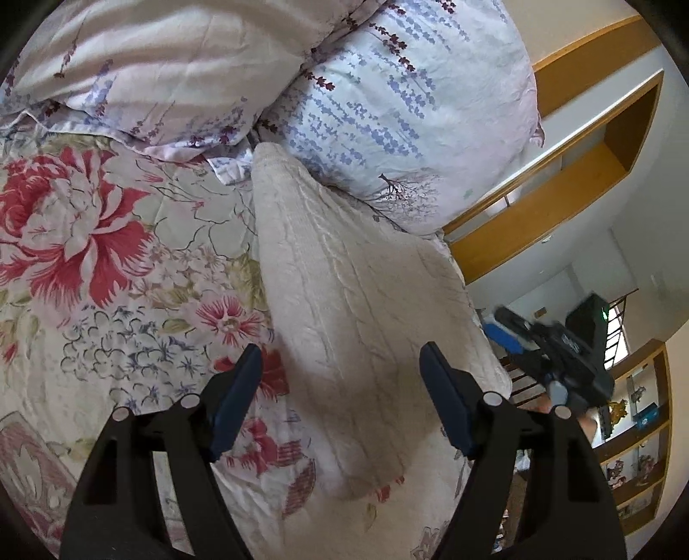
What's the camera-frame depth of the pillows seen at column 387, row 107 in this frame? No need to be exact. Somewhere near 0.23 meters.
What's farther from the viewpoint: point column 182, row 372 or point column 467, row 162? Point column 467, row 162 sits farther back.
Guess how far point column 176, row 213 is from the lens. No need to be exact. The camera is 0.14 meters from point column 176, row 213.
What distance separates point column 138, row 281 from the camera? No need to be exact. Estimated at 0.10 meters.
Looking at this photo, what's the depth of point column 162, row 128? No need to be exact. About 0.13 meters from the camera.
